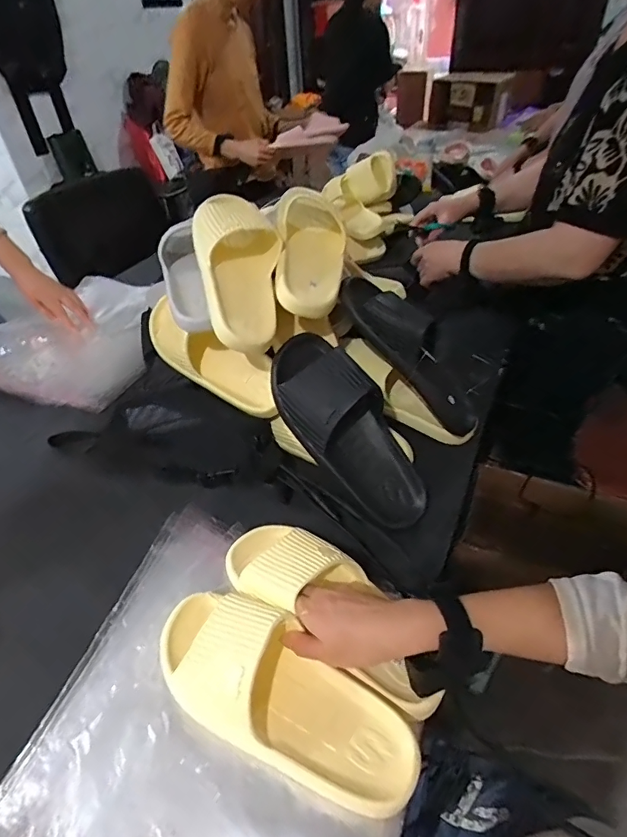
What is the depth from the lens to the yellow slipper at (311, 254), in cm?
63.2
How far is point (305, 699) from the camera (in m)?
0.37
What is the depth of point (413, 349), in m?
0.60
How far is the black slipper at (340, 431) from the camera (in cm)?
56.4
